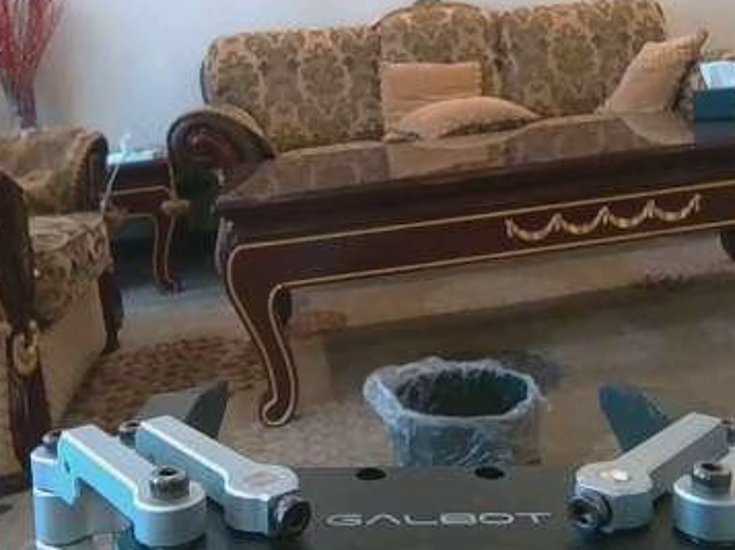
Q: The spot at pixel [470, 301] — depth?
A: 255.2 cm
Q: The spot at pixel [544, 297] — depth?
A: 251.3 cm
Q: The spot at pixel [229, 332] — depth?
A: 249.4 cm
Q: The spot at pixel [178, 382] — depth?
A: 215.1 cm
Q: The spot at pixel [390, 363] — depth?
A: 212.0 cm
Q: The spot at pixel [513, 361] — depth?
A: 201.3 cm
